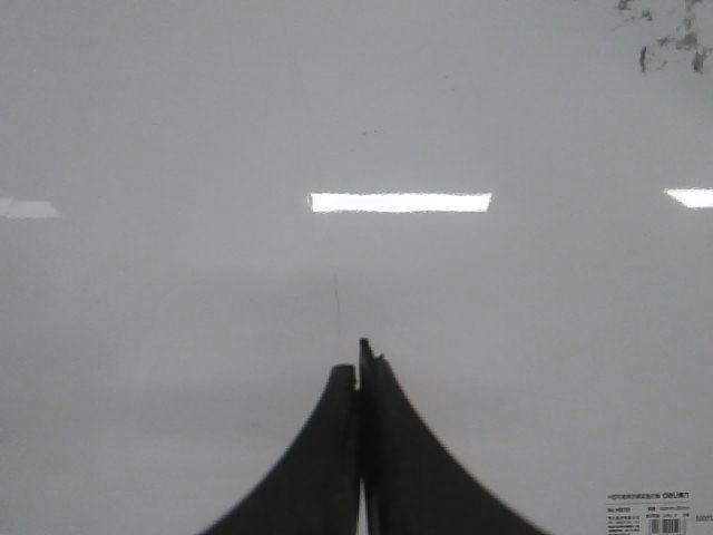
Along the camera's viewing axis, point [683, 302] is 29.7 cm out.
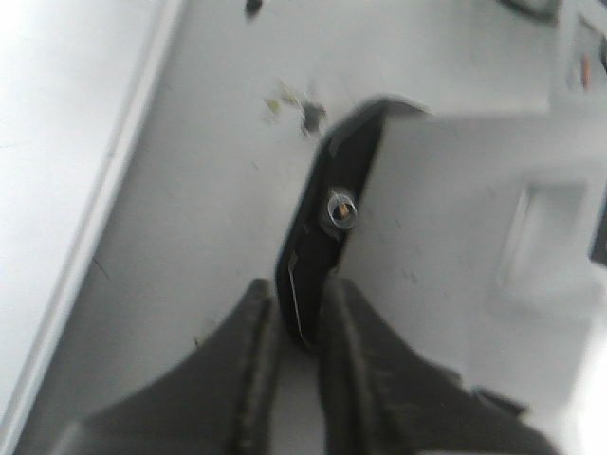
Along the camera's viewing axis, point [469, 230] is 56.6 cm out.
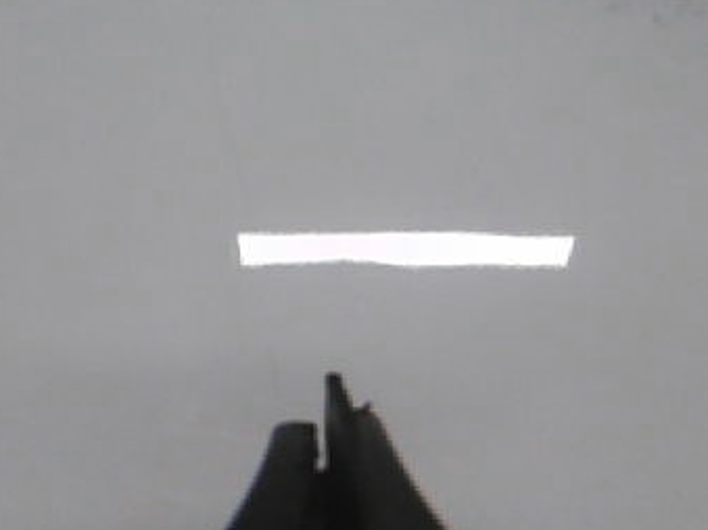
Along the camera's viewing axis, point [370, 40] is 36.5 cm out.
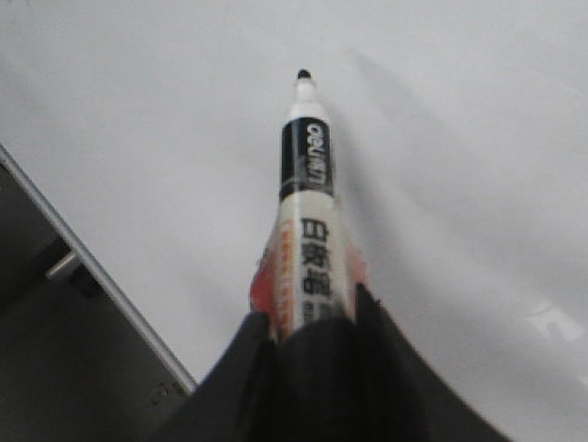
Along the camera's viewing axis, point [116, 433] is 107.9 cm out.
